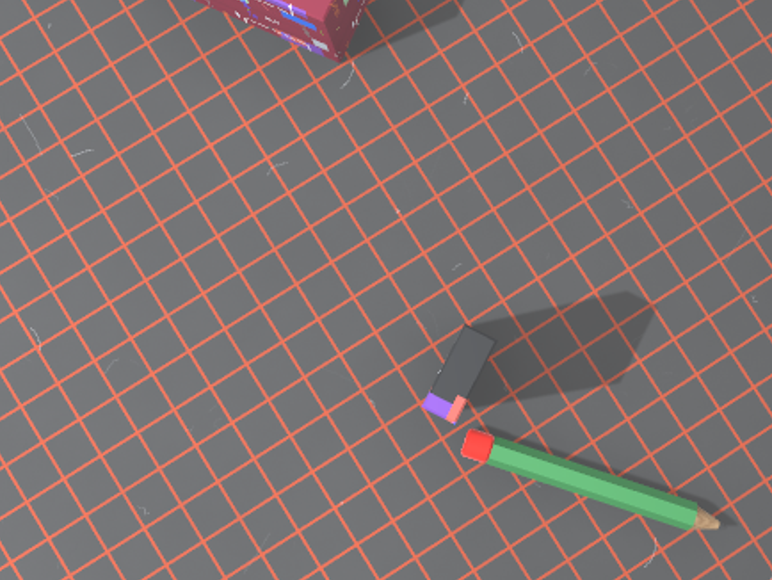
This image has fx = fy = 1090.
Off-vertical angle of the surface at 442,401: 89°
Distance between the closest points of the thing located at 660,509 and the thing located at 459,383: 0.8 cm
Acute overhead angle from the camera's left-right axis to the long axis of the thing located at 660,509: 19°
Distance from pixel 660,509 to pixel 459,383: 10.7 cm
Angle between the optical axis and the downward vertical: 4°
